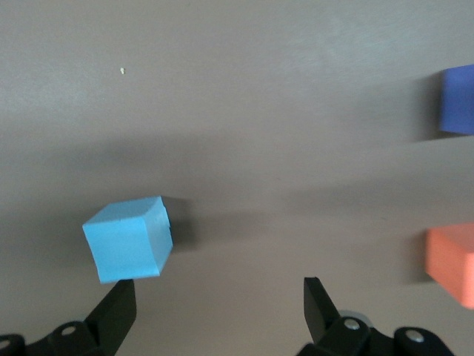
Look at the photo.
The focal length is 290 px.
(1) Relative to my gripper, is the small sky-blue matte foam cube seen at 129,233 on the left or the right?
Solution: left
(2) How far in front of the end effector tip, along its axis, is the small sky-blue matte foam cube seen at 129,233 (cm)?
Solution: approx. 8.5 centimeters
